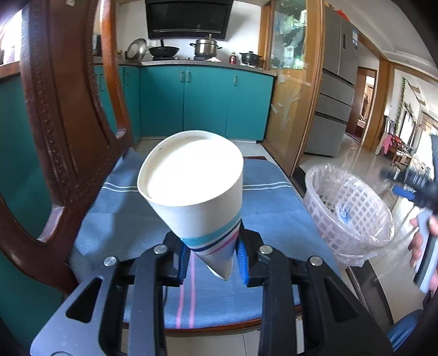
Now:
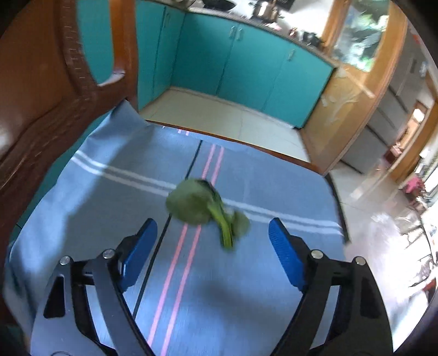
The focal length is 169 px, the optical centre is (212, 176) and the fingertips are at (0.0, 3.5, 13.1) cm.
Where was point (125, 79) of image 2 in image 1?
[127, 134]
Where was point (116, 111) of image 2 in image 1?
[126, 155]
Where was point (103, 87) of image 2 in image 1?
[118, 139]
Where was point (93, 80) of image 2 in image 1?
[113, 135]
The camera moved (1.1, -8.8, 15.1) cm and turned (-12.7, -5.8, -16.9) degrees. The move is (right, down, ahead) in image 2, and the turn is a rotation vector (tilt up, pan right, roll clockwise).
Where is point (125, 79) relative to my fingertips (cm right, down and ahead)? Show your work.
In image 1: (127, 134)
Lens distortion: too large to triangulate
Estimated depth: about 20.9 cm
Right of the camera: about -13.8 cm
Down from the camera: about -15.4 cm
From the fingertips = (right, down, depth) - fingertips = (-13.8, -15.4, 20.9) - (0.0, 3.5, 13.1) = (-13.8, -18.9, 7.8) cm
Between the fingers? no
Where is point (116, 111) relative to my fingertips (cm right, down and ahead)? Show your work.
In image 1: (126, 155)
Lens distortion: too large to triangulate
Estimated depth: about 21.8 cm
Right of the camera: about -14.9 cm
Down from the camera: about -10.1 cm
From the fingertips = (right, down, depth) - fingertips = (-14.9, -10.1, 21.8) - (0.0, 3.5, 13.1) = (-14.9, -13.6, 8.7) cm
Between the fingers? no
